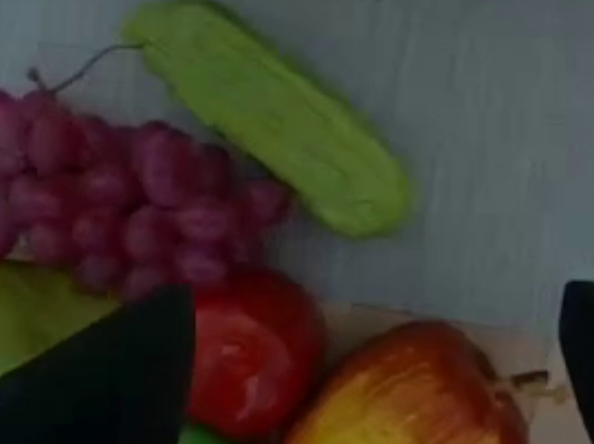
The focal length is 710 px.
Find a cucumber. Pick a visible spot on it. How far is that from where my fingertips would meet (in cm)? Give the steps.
Where the fingertips would meet: at (390, 318), depth ≈ 11.0 cm
Cucumber: at (269, 115), depth ≈ 25.3 cm
Forward = object depth - fingertip depth = 25.3 - 11.0 = 14.3 cm
Right of the fingertips ≈ -3.0 cm
Down from the fingertips ≈ -4.7 cm
Total distance = sqrt(forward^2 + right^2 + down^2) = sqrt(14.3^2 + (-3.0)^2 + (-4.7)^2) = 15.3 cm
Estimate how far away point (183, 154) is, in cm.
25.0
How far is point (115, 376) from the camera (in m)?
0.073
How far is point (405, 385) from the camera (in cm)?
22.8
